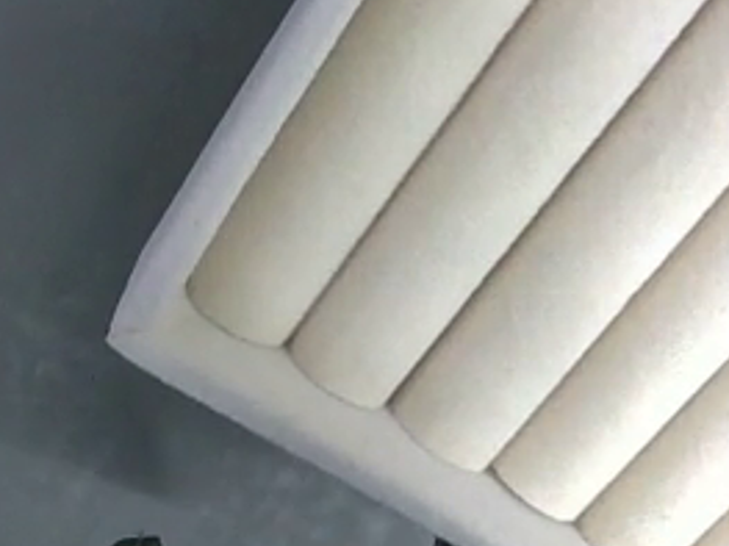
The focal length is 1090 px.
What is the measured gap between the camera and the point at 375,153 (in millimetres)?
131

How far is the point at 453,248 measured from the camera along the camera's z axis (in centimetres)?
13.4

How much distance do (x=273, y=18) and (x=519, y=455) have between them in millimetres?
63

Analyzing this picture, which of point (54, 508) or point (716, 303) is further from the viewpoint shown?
point (54, 508)

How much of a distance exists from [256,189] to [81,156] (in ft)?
0.079

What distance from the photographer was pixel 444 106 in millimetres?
129

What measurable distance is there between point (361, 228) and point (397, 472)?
0.103 ft

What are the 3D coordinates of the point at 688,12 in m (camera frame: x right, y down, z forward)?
(0.035, -0.028, 0.124)

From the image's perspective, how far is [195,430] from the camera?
153mm

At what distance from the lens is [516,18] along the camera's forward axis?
12.6 cm

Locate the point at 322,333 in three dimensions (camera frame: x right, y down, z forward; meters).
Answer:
(-0.005, 0.008, 0.139)

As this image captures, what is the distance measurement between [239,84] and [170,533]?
0.223ft

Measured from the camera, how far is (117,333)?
0.434 feet

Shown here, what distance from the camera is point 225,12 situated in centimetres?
13.3

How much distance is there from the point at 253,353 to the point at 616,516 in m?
0.053

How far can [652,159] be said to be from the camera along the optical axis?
0.130 meters

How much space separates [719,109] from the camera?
5.03 inches

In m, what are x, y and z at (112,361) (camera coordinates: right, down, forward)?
(-0.035, 0.012, 0.149)

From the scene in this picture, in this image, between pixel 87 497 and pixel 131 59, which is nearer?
pixel 131 59

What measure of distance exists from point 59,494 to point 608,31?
9.8 centimetres
